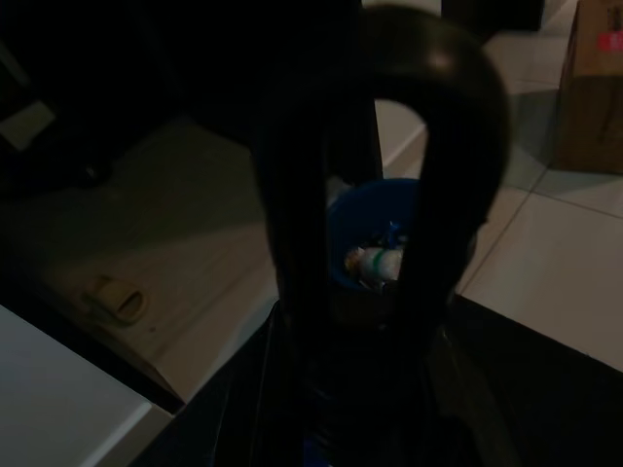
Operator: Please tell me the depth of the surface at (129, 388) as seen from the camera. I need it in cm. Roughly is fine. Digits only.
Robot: 73
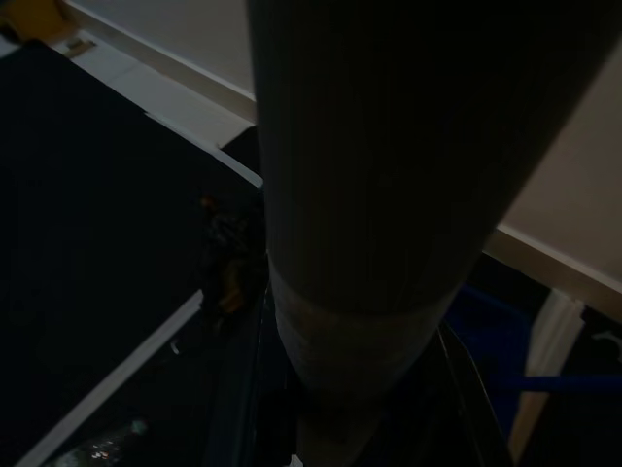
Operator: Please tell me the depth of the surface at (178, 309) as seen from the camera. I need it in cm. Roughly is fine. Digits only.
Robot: 82
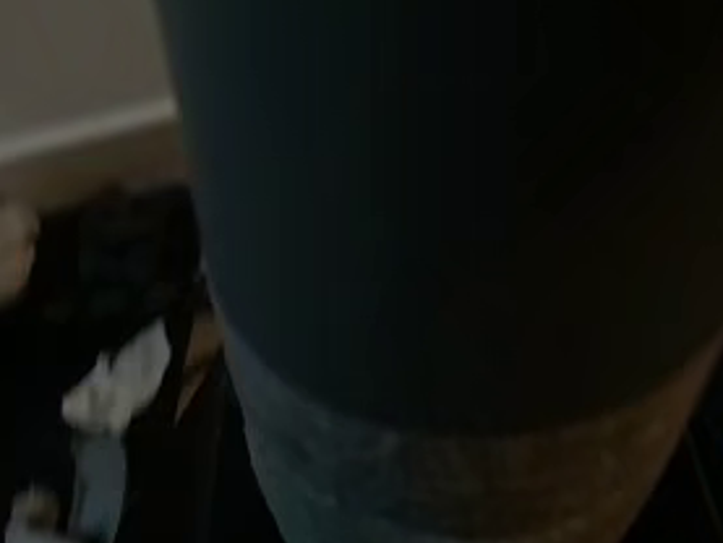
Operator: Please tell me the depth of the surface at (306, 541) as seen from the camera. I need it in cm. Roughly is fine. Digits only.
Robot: 7
